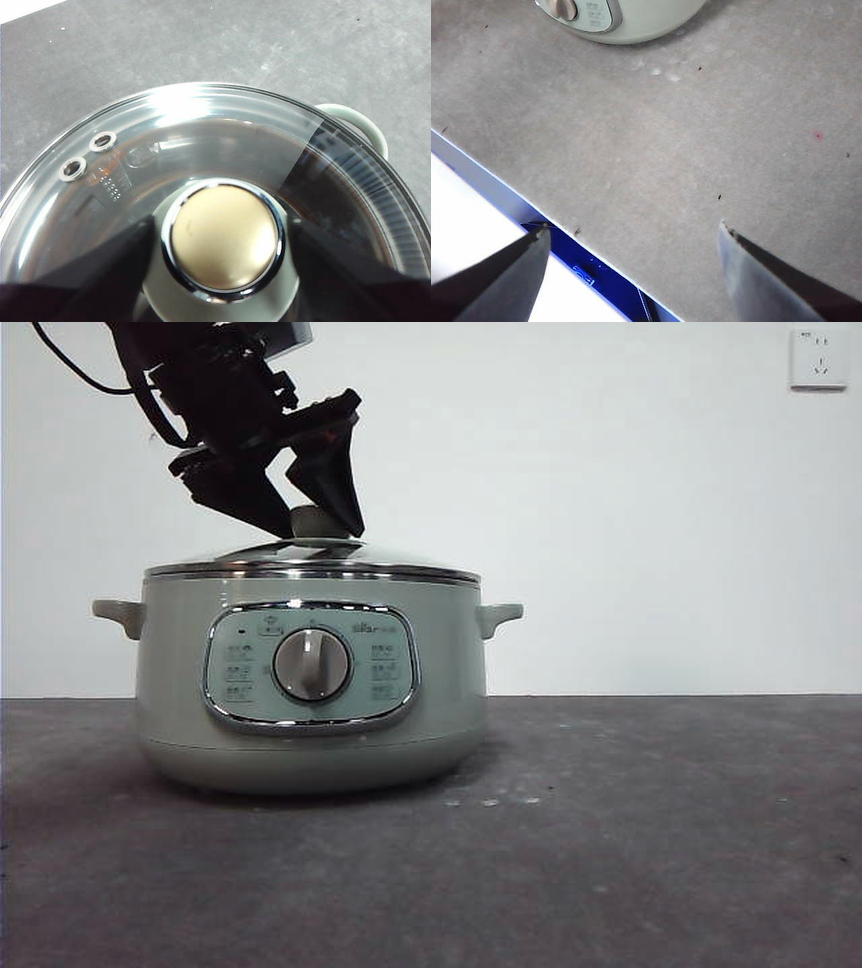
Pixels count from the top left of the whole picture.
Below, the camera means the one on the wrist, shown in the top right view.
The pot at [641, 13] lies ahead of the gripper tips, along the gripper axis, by 28.9cm.
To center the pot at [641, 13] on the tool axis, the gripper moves 0.3cm to the right and 9.4cm up.
